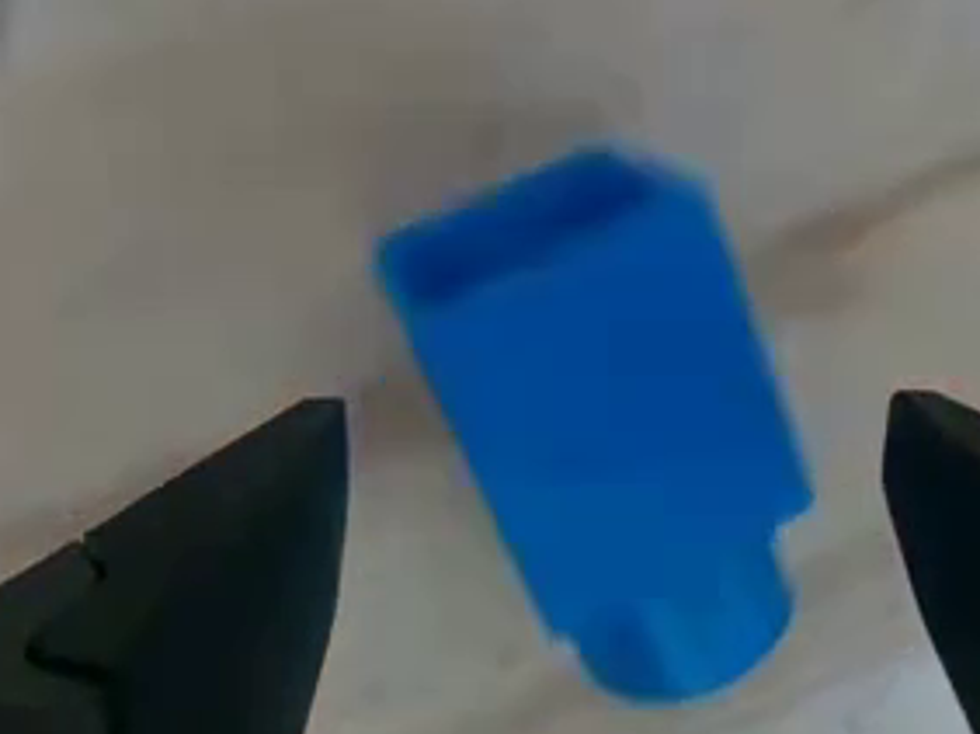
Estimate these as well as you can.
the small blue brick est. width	1.2 inches.
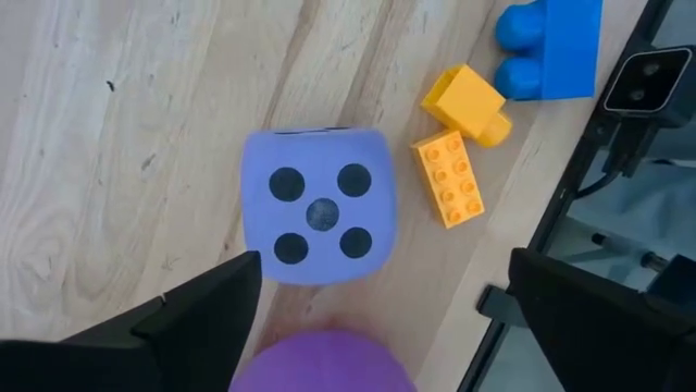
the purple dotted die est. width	3.0 inches.
